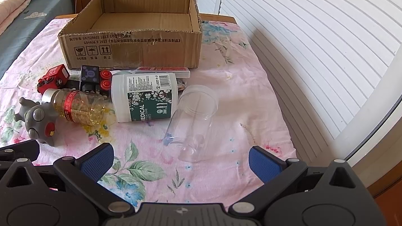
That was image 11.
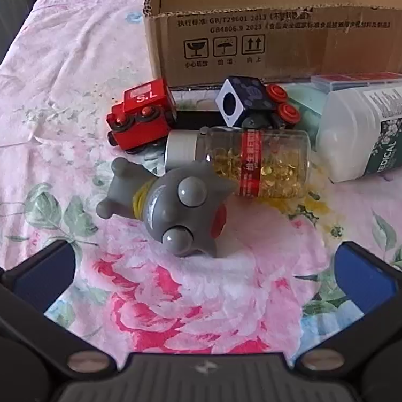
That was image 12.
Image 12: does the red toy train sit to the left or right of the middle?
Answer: Left
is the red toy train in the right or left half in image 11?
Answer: Left
